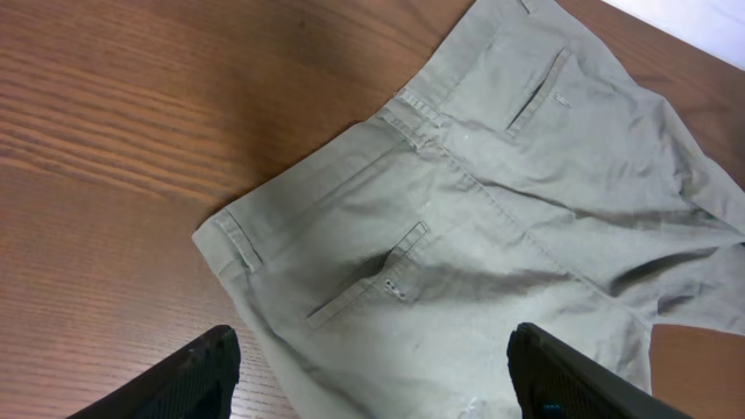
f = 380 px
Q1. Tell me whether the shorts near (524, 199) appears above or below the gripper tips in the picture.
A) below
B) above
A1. B) above

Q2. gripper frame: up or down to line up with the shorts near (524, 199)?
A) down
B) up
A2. A) down

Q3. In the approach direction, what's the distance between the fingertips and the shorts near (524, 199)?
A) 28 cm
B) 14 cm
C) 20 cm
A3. A) 28 cm

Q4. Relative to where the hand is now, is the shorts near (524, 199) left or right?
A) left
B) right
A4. B) right

